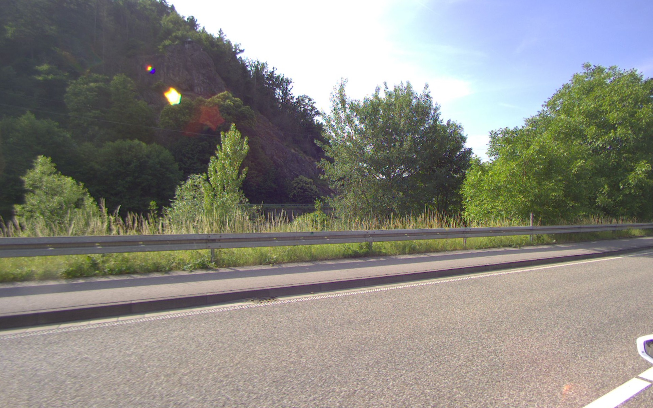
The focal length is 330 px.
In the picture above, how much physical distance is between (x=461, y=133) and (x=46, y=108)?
93.8 m

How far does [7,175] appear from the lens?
46934 millimetres

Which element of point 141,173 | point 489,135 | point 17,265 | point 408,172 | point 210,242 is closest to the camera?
point 17,265

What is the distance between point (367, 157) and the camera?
25928 mm

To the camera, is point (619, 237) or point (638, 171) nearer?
point (619, 237)

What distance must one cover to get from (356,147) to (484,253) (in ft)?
62.3

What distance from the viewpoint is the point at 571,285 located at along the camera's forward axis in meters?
6.16

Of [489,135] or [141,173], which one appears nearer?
[489,135]

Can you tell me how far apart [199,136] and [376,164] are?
60.0 meters

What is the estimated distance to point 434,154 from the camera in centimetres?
3035

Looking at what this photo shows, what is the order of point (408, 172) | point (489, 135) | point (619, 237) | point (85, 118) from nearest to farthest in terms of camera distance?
point (619, 237) < point (489, 135) < point (408, 172) < point (85, 118)

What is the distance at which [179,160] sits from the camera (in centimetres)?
7315

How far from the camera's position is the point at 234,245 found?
7450mm

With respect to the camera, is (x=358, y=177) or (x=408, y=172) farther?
(x=358, y=177)

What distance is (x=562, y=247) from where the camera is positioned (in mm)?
11255

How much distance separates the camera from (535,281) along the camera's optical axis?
21.8 feet

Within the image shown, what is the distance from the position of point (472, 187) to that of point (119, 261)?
1612 cm

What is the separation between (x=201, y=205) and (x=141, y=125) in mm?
59823

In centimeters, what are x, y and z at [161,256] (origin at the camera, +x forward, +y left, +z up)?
(654, 327, -95)

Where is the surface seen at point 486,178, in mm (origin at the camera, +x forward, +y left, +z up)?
(14244, -6696, 1134)

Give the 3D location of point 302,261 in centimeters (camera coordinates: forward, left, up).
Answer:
(725, 57, -115)

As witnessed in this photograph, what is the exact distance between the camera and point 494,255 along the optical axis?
358 inches

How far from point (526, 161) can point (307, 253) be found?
12.3 meters
